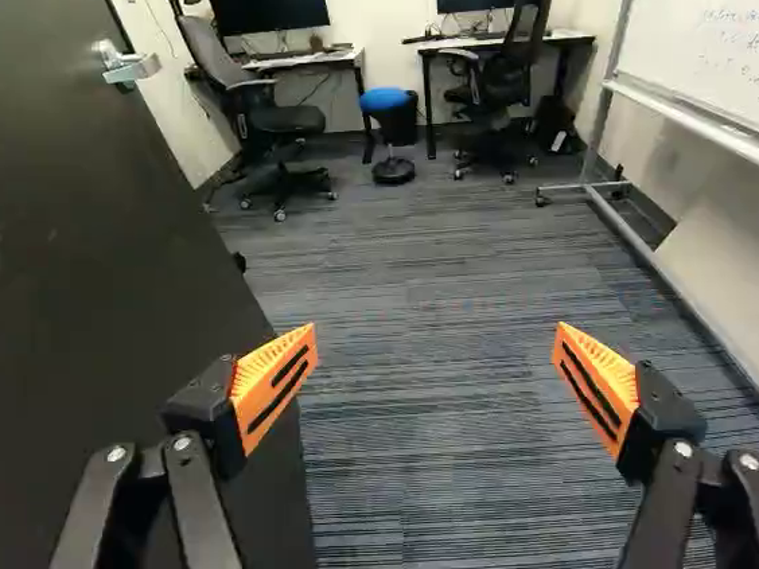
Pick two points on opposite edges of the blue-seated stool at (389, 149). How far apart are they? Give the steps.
Real size ≈ 60.4 cm
Endpoints: (389, 88), (389, 184)
Apparent size = 184 - 88 = 96 px
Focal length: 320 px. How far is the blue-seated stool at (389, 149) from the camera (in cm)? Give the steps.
Distance from the camera = focal length * real size / apparent size = 320 * 60.4 / 96 = 201.3 cm
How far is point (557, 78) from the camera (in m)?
2.63
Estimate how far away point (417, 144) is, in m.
2.87
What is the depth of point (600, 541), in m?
0.75
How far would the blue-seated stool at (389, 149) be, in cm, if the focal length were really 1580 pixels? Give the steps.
Distance from the camera = focal length * real size / apparent size = 1580 * 60.4 / 96 = 994.1 cm
